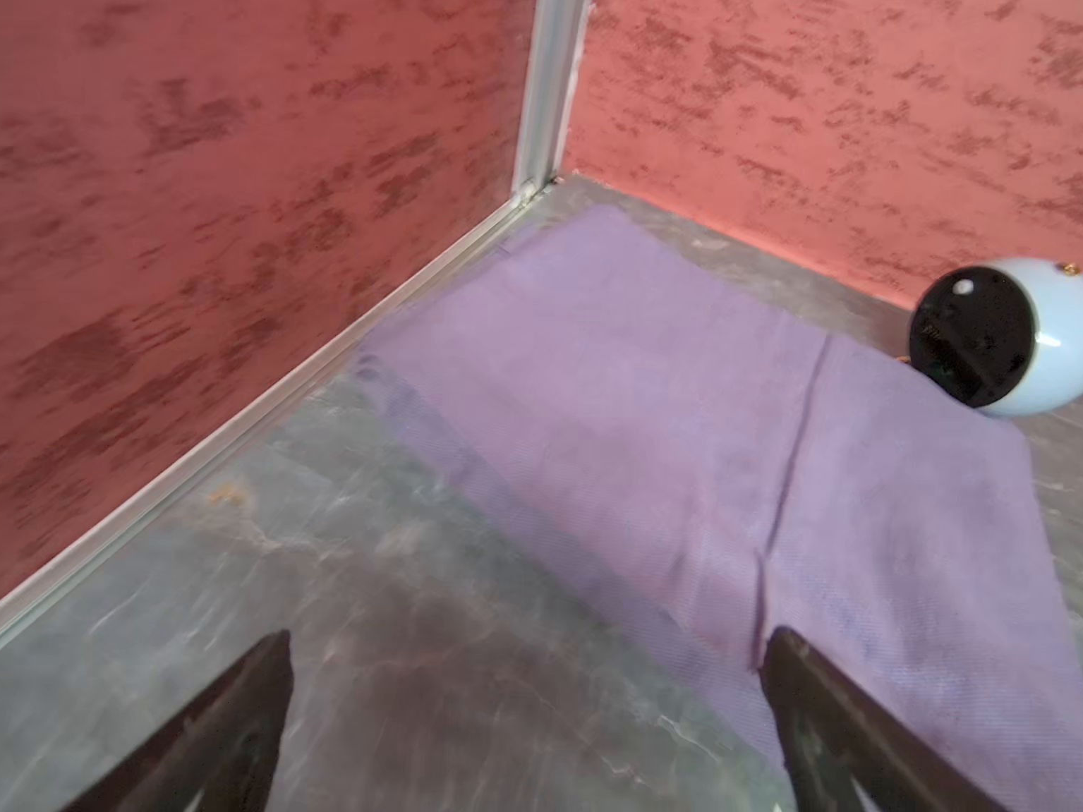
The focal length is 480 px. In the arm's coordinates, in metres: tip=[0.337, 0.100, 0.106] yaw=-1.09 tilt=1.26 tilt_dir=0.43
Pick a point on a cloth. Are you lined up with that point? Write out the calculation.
Cloth: at (737, 478)
Where the gripper would land if lowered straight down: (477, 758)
Error right in the image ≈ 0.110 m
Error up in the image ≈ 0.096 m
Image right, in the arm's axes = (cos(yaw), sin(yaw)) = (cos(-1.09), sin(-1.09)) = (0.462, -0.887)
Image up, in the arm's axes = (-sin(yaw), cos(yaw)) = (0.887, 0.462)
Move = error right · image right + error up · image up = 0.110 · (0.462, -0.887) + 0.096 · (0.887, 0.462) = (0.136, -0.053) m
Target = tip + move = (0.337, 0.100) + (0.136, -0.053) = (0.473, 0.047) m
Distance to move = √(0.136² + (-0.053)²) = 0.146 m
Lined up (within 0.02 m)? 0.146 ≥ 0.02, so no
